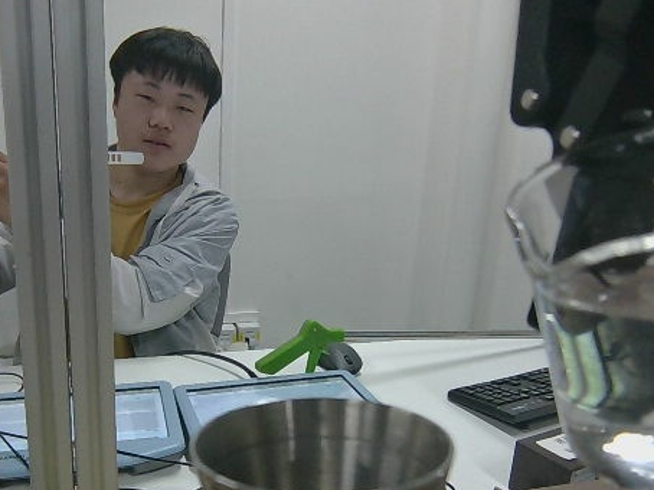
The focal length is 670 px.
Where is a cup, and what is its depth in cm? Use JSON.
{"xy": [620, 222], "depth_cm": 14.4}
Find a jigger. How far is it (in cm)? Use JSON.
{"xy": [368, 456], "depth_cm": 15.4}
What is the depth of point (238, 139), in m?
2.417
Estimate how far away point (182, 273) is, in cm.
124.2
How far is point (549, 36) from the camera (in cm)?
16.0
